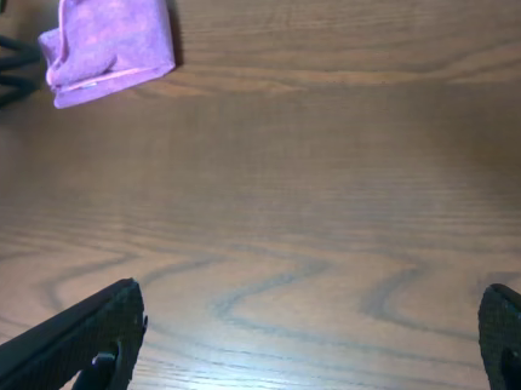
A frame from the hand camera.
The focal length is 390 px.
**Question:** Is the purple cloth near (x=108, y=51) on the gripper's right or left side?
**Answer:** left

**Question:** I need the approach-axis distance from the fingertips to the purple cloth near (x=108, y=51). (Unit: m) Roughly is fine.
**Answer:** approx. 0.37 meters

